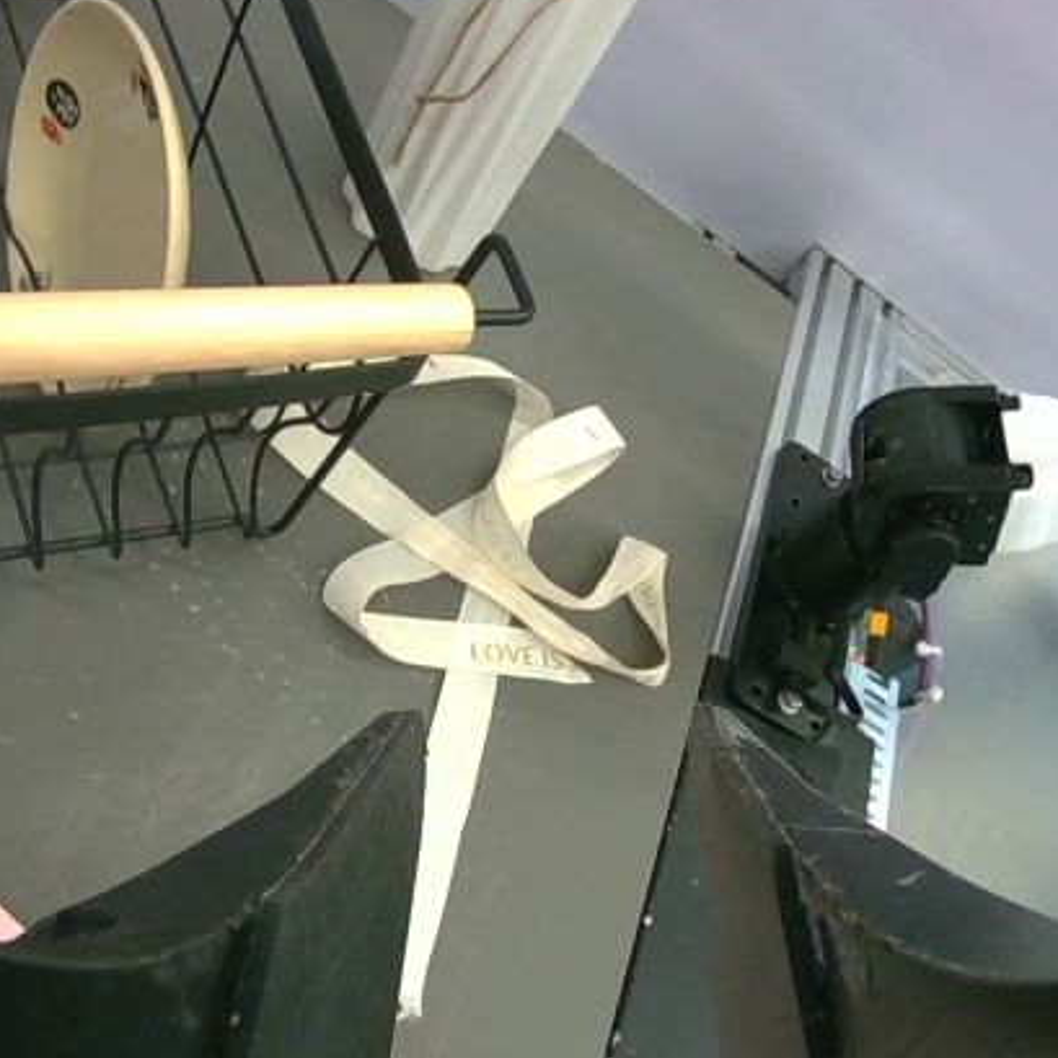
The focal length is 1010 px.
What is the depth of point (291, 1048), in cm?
8.0
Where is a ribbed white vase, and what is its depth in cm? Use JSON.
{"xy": [461, 156], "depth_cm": 48.4}
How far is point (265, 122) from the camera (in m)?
0.540
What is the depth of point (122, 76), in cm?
34.9
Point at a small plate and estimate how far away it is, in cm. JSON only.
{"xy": [99, 161], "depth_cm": 38.3}
